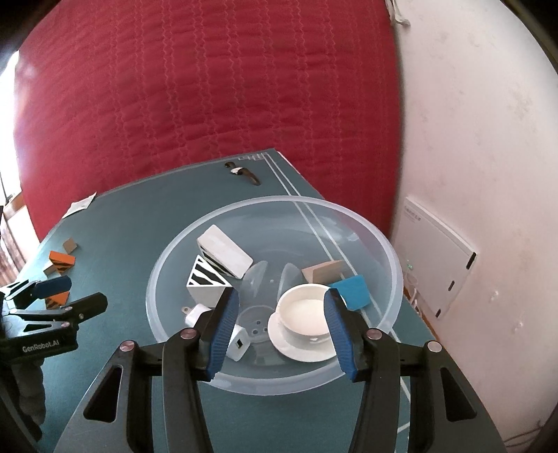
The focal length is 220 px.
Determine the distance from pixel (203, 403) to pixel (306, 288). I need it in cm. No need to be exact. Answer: ~12 centimeters.
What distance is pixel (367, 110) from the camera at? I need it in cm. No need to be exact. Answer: ~62 centimeters.
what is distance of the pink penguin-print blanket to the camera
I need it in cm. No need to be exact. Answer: I can't answer that: there isn't a pink penguin-print blanket in the photo.
